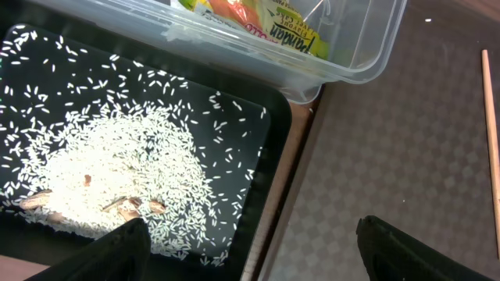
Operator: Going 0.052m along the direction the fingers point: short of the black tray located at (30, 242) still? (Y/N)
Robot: Y
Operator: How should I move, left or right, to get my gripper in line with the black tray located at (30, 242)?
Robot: Left, that's it.
